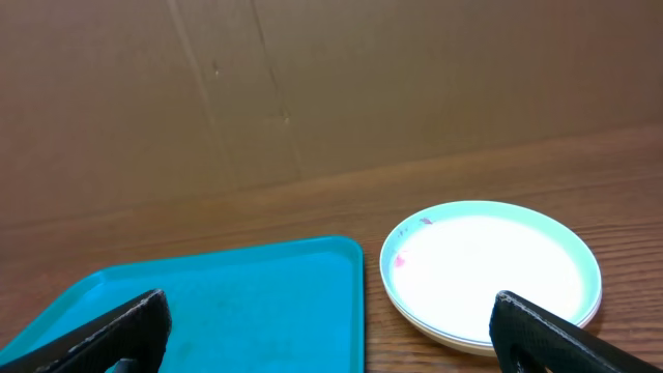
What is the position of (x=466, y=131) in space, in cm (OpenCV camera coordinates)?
(23.1, -9.1, 56.1)

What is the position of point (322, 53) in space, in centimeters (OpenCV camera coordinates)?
(-0.9, -21.3, 54.3)

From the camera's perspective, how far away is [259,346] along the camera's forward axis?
315mm

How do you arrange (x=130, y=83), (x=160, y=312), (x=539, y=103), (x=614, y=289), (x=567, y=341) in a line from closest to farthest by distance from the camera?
1. (x=567, y=341)
2. (x=160, y=312)
3. (x=614, y=289)
4. (x=539, y=103)
5. (x=130, y=83)

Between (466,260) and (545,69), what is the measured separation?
350 mm

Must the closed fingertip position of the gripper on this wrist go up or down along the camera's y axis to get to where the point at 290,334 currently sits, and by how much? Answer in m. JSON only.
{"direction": "down", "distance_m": 0.107}

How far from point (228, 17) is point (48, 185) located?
0.58 meters

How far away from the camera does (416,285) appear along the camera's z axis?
0.33m

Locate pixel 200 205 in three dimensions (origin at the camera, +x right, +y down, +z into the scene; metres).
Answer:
(-0.245, 0.039, 0.644)

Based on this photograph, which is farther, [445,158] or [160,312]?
[445,158]

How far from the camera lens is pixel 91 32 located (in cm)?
58.1

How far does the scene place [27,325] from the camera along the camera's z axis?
0.43m

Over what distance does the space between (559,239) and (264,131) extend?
1.561 ft

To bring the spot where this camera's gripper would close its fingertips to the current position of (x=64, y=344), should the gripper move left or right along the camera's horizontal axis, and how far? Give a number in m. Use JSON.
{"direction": "left", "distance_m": 0.049}

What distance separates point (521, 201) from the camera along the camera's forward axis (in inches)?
16.58

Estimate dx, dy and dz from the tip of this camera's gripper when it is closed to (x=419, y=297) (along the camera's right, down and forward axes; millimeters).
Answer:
(85, 71, 221)

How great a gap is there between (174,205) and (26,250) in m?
0.29

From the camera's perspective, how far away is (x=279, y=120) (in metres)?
0.60

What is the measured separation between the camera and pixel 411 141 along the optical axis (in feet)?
1.91

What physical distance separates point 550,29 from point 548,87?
8.3 cm

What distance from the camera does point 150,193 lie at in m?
0.71

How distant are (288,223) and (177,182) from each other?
31.7 centimetres

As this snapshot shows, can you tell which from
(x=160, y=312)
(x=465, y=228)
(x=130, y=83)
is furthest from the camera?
(x=130, y=83)

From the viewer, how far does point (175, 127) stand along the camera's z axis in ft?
2.10

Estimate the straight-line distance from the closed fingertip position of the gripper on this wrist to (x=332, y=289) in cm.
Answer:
27.8

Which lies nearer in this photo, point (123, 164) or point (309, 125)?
point (309, 125)
